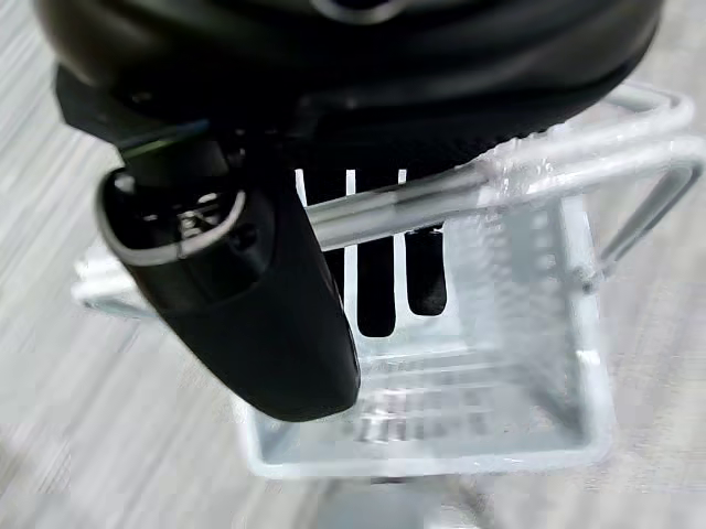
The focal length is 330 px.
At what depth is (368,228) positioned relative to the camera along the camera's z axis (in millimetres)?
112

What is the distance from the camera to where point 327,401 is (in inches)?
3.75

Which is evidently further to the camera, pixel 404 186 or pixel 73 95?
pixel 404 186

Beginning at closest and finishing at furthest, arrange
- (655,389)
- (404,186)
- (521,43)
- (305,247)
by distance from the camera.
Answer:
(521,43) → (305,247) → (404,186) → (655,389)

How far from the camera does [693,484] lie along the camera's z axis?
0.499 metres

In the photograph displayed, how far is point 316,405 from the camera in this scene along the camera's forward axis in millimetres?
94

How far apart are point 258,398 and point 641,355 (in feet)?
2.269

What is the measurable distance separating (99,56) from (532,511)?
0.708m

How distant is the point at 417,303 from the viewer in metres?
0.148

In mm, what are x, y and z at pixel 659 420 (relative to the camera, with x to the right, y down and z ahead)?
(497, 235, 530)

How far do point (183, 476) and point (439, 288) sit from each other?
743 millimetres

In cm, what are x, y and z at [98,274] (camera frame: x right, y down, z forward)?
(-10.5, 0.0, 13.8)

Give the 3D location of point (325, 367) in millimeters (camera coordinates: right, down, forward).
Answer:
(-7, 24, 87)

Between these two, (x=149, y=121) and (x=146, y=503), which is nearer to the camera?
(x=149, y=121)

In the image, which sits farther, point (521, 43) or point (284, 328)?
point (284, 328)

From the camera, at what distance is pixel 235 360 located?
73mm

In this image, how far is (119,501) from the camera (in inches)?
26.31

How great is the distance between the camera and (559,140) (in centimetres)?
14.3

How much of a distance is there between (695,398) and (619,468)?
16.8cm

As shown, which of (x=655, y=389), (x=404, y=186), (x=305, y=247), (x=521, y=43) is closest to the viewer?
(x=521, y=43)

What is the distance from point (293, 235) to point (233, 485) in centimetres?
73.0

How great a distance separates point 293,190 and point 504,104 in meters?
0.041

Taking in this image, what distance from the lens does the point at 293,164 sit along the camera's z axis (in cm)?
6.8
